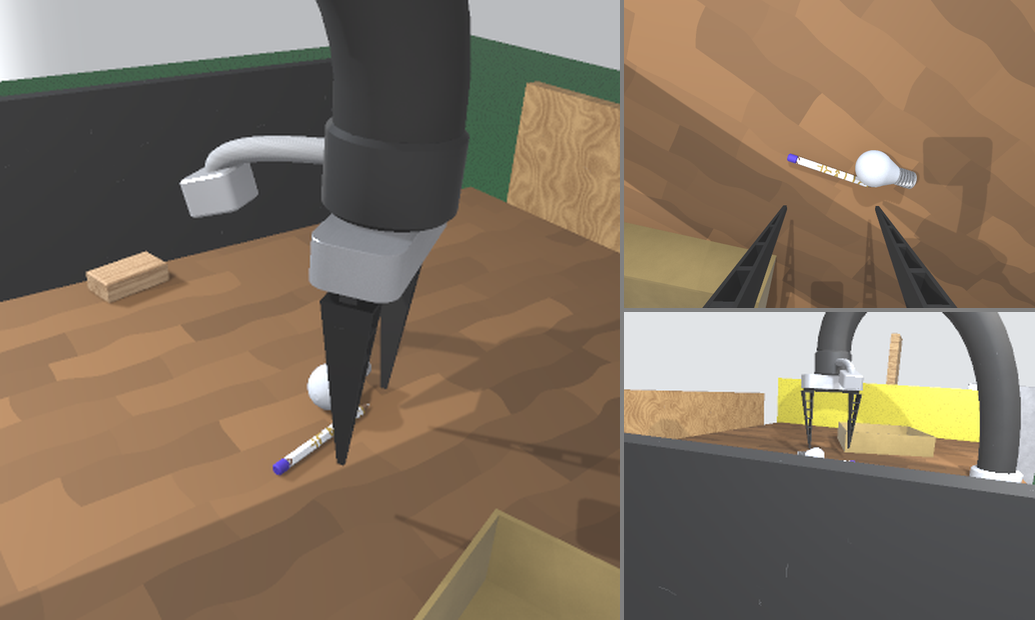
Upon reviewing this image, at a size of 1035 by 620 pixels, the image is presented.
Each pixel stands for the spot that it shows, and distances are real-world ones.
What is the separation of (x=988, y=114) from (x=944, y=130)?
1.53 inches

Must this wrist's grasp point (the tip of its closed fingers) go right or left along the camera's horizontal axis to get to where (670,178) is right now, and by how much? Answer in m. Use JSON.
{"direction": "left", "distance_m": 0.174}

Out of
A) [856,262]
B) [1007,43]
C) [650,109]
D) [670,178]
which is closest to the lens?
[1007,43]

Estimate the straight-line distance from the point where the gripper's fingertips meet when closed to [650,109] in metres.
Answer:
0.194

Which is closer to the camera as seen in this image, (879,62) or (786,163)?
(879,62)

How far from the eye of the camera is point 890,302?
0.751ft

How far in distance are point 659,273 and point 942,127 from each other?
30.8 cm

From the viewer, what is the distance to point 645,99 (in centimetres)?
15.0

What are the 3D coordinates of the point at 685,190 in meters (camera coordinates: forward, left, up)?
(0.180, 0.160, -0.040)

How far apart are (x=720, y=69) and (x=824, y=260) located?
0.778 feet

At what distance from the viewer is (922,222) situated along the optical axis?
7.24 inches

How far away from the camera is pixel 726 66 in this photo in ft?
0.455

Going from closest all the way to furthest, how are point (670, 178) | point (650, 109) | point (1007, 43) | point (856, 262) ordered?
point (1007, 43) → point (650, 109) → point (670, 178) → point (856, 262)

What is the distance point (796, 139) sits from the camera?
0.157m

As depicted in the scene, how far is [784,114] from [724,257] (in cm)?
18.2

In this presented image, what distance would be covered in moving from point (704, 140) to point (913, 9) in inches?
8.46

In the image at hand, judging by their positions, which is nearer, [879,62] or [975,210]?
[879,62]

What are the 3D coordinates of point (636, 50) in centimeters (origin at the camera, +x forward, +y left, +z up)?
(13.7, 16.4, 8.8)

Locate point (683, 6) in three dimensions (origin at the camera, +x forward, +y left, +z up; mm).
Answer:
(126, 115, 116)

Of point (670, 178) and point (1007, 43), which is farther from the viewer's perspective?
point (670, 178)

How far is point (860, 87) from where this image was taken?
141 mm

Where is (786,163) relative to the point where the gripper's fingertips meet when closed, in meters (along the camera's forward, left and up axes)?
(0.014, 0.046, 0.040)

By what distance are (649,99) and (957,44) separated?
0.272 m

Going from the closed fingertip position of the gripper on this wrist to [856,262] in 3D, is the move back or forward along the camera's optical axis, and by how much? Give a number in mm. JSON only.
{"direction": "forward", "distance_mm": 55}

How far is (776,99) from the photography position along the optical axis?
0.479ft

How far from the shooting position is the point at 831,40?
0.130 m

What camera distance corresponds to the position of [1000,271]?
20.4 centimetres
